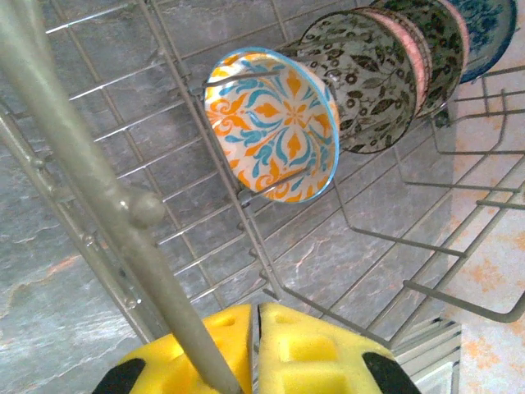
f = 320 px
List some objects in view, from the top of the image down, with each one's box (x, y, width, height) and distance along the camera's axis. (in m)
metal dish rack: [0, 0, 525, 348], 0.042 m
blue patterned bowl: [449, 0, 68, 83], 0.330 m
black floral bowl: [372, 0, 96, 117], 0.273 m
pink bowl: [438, 0, 31, 73], 0.267 m
pink bowl: [355, 8, 75, 104], 0.223 m
black floral bowl: [298, 11, 120, 142], 0.282 m
orange patterned bowl: [205, 48, 134, 155], 0.273 m

